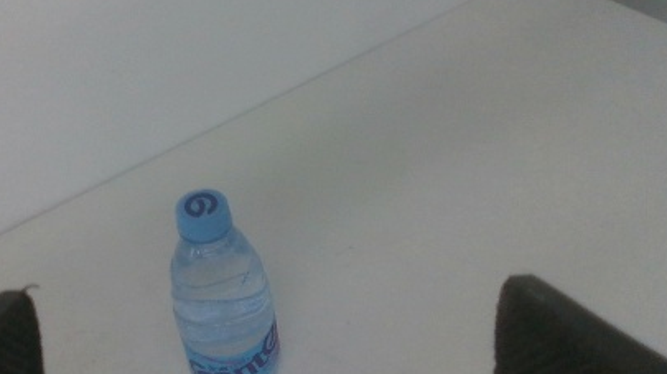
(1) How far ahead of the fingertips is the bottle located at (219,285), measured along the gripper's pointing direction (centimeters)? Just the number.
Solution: 26.8
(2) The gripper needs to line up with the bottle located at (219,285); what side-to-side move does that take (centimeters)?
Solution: left by 1.8
